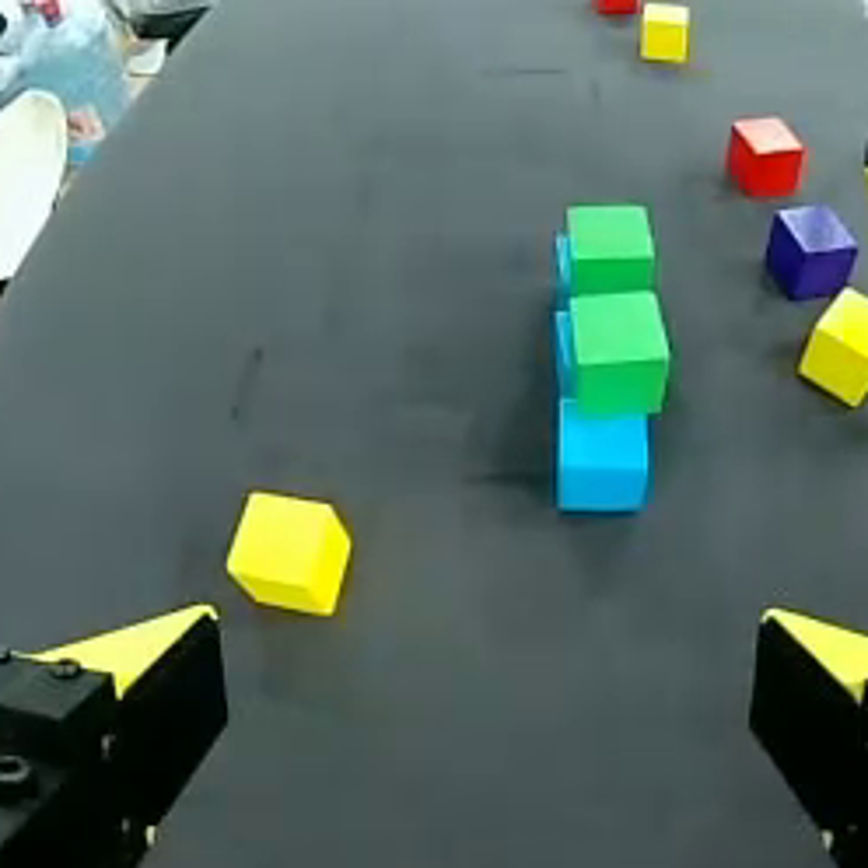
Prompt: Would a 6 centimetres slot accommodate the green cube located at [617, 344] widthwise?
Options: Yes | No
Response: Yes

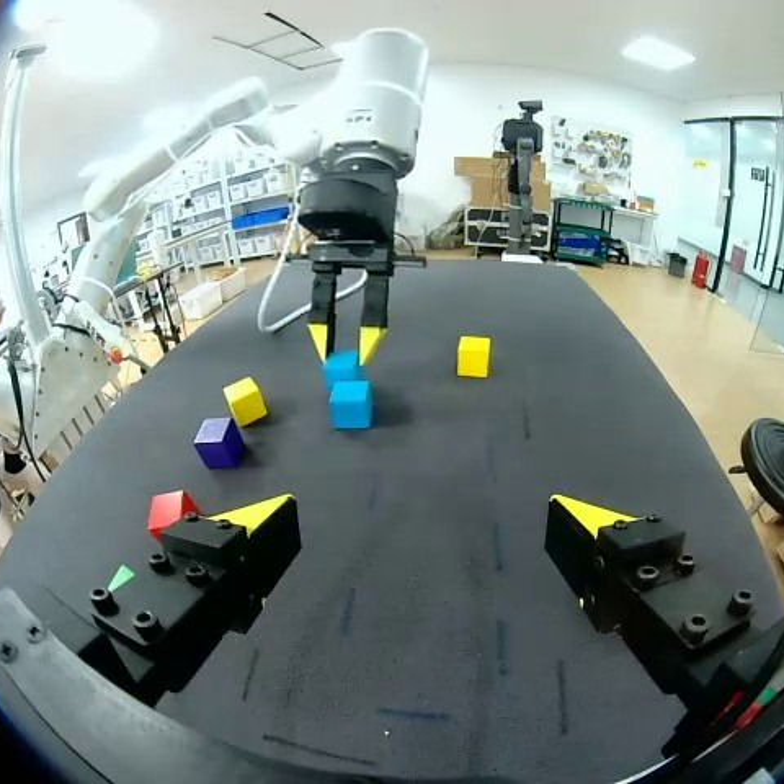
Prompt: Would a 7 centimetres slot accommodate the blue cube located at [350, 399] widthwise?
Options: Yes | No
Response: Yes

